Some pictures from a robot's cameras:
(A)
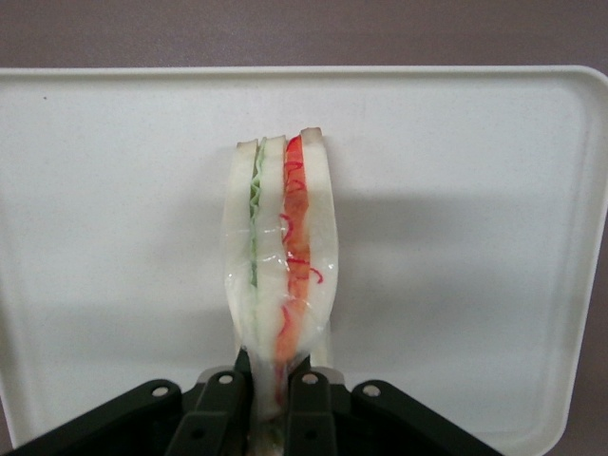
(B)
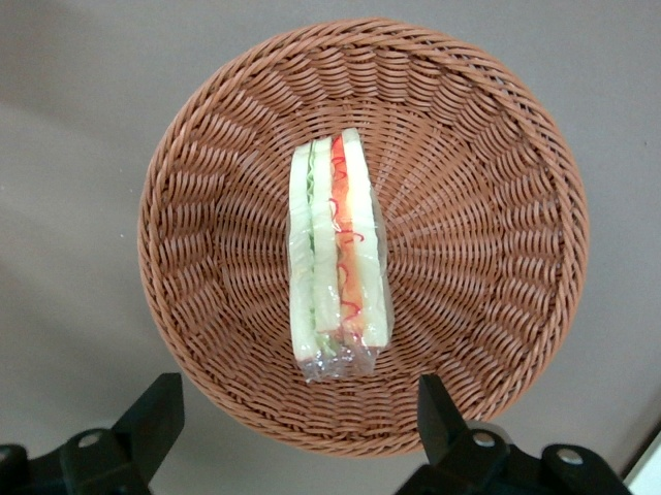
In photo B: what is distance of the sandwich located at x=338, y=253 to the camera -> 8.3 inches.
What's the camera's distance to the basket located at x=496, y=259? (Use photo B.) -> 11.6 inches.
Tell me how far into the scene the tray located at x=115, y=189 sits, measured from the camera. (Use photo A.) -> 8.6 inches.
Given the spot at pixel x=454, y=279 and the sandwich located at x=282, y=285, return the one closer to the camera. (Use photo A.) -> The sandwich located at x=282, y=285.
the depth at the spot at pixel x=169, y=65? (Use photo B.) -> 11.7 inches.
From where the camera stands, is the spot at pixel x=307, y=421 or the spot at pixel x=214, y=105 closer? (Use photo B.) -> The spot at pixel x=214, y=105.
